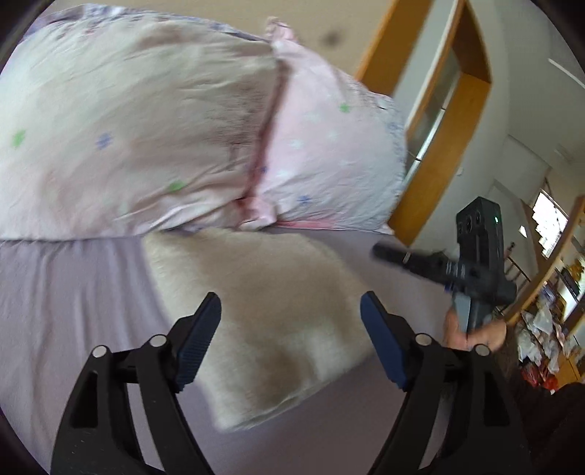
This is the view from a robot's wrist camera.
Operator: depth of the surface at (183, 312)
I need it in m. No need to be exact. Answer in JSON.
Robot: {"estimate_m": 0.21}
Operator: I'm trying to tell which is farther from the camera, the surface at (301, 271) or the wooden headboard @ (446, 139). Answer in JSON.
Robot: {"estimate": "wooden headboard @ (446, 139)"}
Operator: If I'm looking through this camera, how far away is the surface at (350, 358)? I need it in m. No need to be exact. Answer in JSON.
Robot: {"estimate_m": 0.23}
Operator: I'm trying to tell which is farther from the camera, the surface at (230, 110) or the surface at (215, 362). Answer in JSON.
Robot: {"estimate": "surface at (230, 110)"}
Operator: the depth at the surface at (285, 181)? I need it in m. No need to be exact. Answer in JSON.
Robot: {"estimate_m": 0.43}
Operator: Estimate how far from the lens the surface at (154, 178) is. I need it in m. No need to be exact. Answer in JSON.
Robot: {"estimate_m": 0.27}
